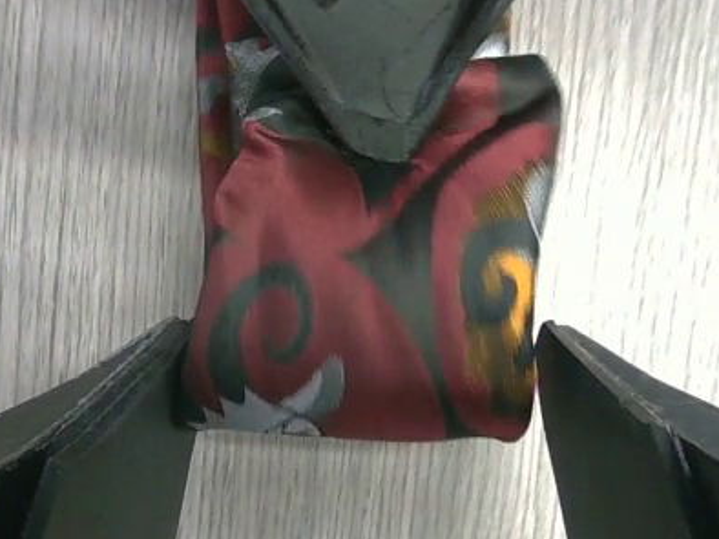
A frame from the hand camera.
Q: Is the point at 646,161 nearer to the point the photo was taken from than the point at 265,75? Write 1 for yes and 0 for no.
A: 0
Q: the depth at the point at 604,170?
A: 17.0 centimeters
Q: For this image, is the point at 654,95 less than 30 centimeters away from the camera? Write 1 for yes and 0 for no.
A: 1
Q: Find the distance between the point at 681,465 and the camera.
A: 8.0 centimeters
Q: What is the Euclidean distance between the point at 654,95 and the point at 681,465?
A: 11.7 centimeters
